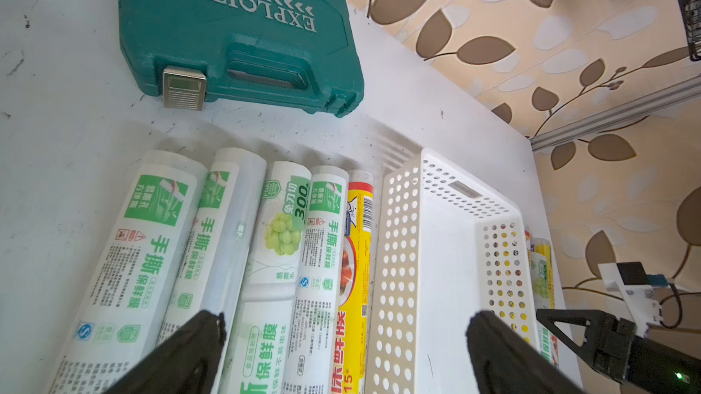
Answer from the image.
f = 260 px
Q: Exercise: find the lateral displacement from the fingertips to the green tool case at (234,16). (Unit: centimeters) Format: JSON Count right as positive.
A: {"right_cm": -11.0}
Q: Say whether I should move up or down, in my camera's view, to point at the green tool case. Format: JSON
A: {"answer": "up"}
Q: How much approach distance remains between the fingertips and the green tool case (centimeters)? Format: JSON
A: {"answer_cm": 23.2}
